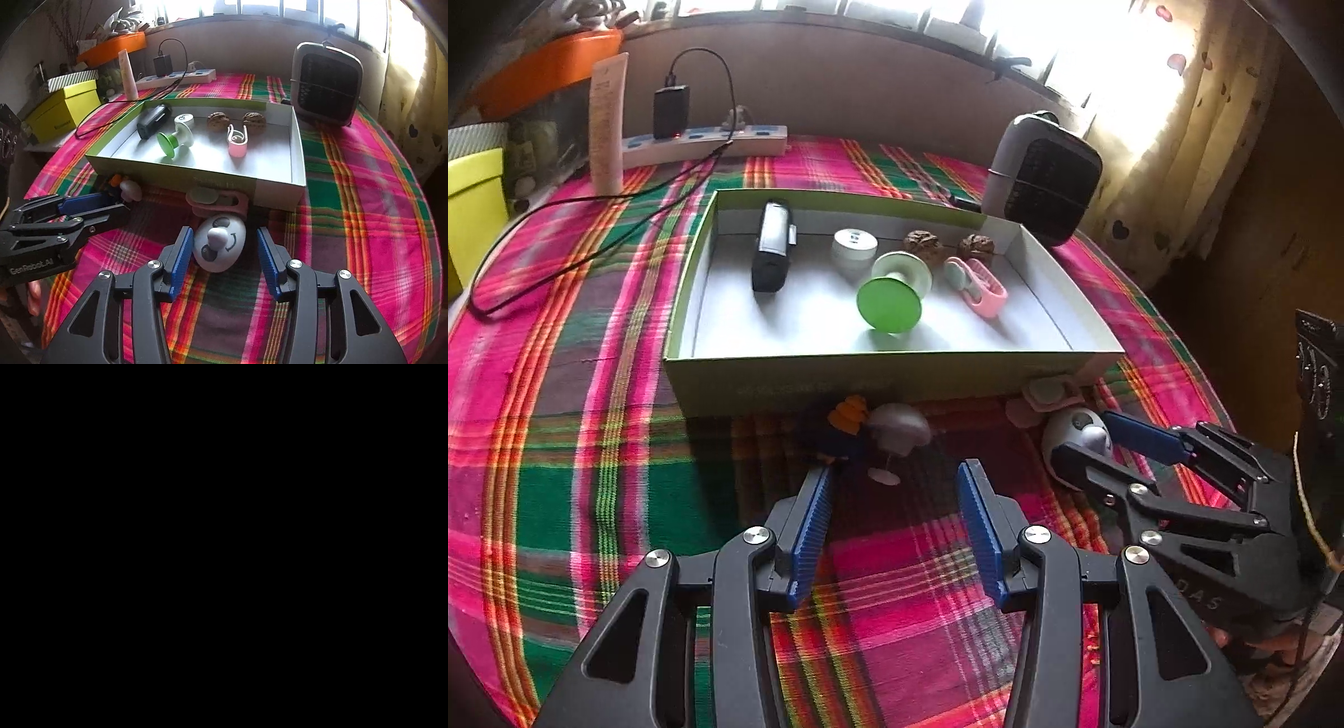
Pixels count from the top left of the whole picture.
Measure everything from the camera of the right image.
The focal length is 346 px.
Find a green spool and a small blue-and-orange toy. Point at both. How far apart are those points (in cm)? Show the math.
Green spool: pixel (893, 290), depth ≈ 16.7 cm
Small blue-and-orange toy: pixel (846, 427), depth ≈ 12.4 cm
Difference across the image ≈ 6.4 cm
Depth difference = 16.7 - 12.4 = 4.3 cm
Straight-line distance = sqrt(difference across the image^2 + depth difference^2) = sqrt(6.4^2 + 4.3^2) = 7.7 cm
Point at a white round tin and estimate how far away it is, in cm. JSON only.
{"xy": [855, 246], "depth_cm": 19.3}
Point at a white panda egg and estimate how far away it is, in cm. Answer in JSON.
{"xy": [1075, 434], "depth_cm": 15.2}
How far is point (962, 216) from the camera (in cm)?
24.0
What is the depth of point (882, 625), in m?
0.097
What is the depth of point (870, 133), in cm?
48.0
